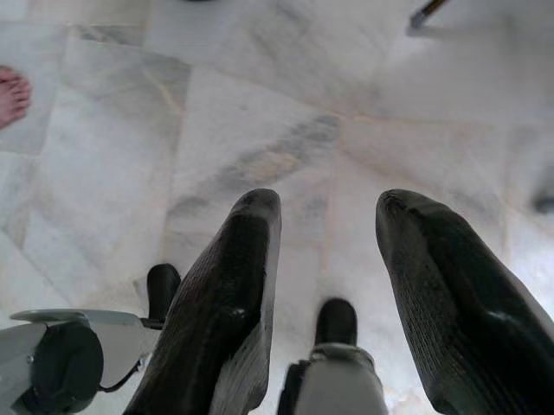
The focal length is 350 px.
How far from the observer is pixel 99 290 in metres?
0.74

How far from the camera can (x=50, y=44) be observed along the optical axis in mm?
873

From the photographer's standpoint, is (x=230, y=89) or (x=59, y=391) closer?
(x=59, y=391)

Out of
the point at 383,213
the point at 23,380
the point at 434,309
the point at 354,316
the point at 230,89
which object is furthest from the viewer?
the point at 230,89

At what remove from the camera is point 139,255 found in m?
0.73

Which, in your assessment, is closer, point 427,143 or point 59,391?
point 59,391

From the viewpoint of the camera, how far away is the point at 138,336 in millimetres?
443

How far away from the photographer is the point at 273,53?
2.452 feet

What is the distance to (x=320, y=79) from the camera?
2.368 feet

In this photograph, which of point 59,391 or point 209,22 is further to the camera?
point 209,22

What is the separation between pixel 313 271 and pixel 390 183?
0.747ft

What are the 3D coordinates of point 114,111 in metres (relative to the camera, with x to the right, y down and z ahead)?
(-0.362, -0.212, 0.806)

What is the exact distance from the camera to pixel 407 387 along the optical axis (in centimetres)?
61.9

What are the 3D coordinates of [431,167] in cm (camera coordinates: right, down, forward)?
(30.9, -6.9, 67.0)

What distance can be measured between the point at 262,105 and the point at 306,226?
0.27 meters

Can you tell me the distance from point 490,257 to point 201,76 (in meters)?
0.79

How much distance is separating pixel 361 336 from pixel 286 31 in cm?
64.0

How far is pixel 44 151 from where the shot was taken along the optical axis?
32.28 inches

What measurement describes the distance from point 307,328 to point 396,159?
36.8 cm

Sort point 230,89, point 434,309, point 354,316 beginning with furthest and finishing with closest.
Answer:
point 230,89, point 354,316, point 434,309

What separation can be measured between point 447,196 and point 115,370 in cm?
61.3

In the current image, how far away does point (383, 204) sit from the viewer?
0.10 meters

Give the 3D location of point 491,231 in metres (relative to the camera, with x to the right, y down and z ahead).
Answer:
(0.410, 0.053, 0.644)
